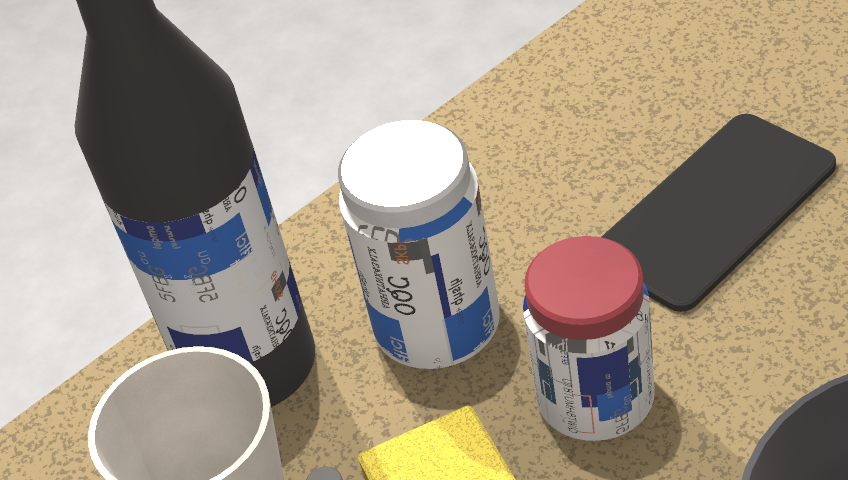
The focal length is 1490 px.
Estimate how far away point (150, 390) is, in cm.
69.1
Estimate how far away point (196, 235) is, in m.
0.697
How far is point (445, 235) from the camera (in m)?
0.723
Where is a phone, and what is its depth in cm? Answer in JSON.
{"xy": [719, 207], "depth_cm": 83.7}
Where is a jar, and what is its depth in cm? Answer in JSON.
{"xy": [589, 337], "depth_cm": 68.9}
